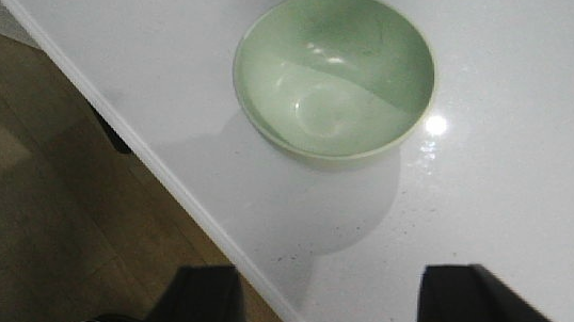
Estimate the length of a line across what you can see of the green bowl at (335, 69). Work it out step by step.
True size ~ 12.8 cm
Edge pixels: (234, 75), (433, 75)
Size in the image = 433 - 234 = 199 px
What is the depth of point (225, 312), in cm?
9.5
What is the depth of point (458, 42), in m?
0.432
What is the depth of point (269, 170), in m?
0.374
